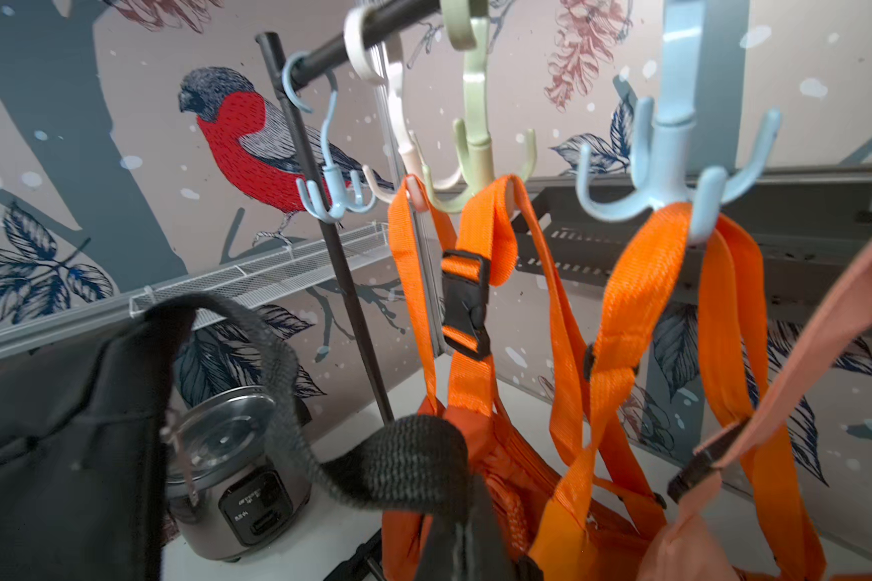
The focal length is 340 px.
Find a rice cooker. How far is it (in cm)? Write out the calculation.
Position in the image: (242, 499)
Edge pixels: (200, 404), (260, 547)
Size in pixels = sqrt((260 - 200)^2 + (547 - 404)^2) = 155 px
Real size: about 23.3 cm
Depth = focal length * real size / size in pixels = 340 * 23.3 / 155 = 51.1 cm
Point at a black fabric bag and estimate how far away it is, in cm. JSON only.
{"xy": [75, 464], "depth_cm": 11.2}
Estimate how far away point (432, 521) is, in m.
0.07
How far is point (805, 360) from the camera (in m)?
0.14
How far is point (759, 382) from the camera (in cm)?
17.5
